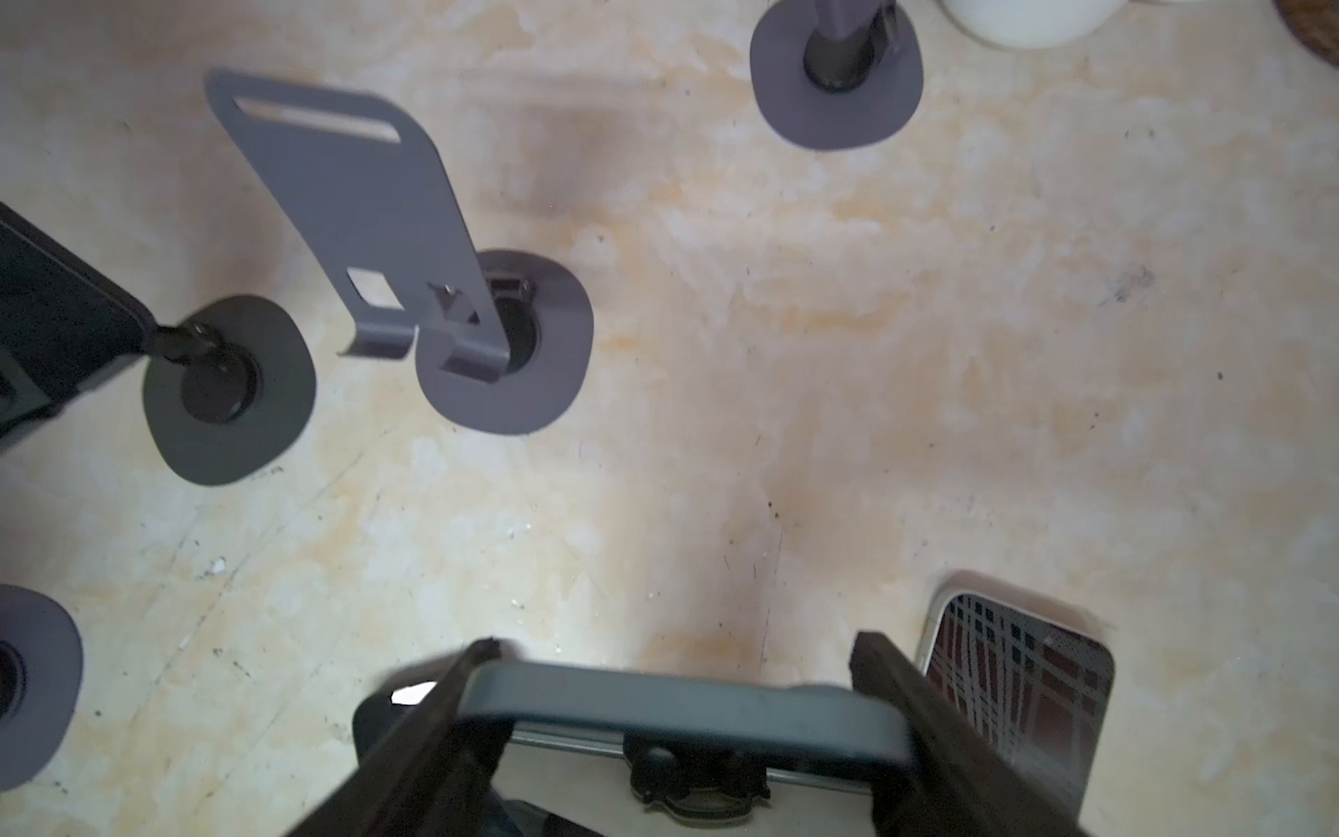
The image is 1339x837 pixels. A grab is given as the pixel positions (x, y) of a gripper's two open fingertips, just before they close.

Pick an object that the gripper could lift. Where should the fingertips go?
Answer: [[233, 202], [533, 241]]

